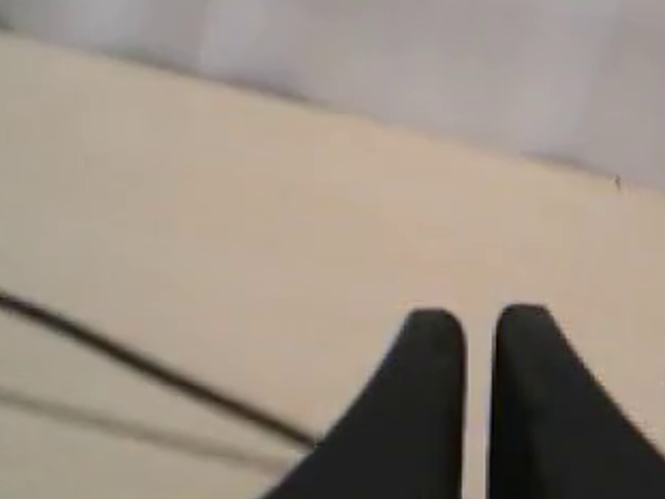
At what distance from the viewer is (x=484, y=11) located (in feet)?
2.185

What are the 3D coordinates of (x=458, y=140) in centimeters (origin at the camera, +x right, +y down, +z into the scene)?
(8.7, -7.5, 72.1)

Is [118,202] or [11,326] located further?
[118,202]

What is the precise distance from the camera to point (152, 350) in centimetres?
47.1

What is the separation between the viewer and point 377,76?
0.707 meters

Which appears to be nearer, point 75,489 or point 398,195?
point 75,489

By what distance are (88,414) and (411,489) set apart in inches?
14.44

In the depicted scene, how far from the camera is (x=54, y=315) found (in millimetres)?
474

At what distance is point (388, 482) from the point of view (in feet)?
0.264

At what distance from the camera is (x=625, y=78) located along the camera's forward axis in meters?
0.674

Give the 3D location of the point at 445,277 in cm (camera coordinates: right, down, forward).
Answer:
(6.0, 1.5, 56.3)

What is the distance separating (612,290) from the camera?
581 mm

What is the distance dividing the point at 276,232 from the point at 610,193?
248 mm

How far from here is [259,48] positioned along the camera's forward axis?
71.3cm

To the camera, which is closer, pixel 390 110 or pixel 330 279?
pixel 330 279

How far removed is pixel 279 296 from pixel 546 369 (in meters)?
0.426

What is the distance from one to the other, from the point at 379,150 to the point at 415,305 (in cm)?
18.1
